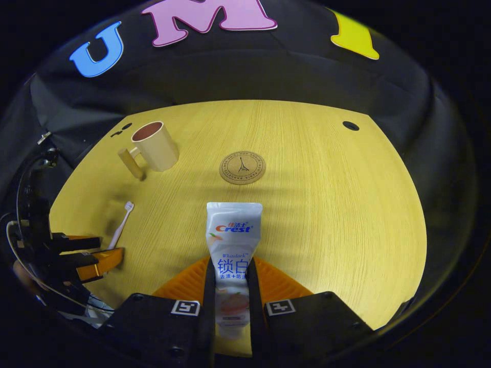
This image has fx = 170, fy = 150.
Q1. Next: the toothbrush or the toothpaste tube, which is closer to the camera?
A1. toothpaste tube

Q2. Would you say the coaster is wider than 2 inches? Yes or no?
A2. Yes.

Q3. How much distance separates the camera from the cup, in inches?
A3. 11.4

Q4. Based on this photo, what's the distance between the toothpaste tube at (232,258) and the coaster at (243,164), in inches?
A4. 10.2

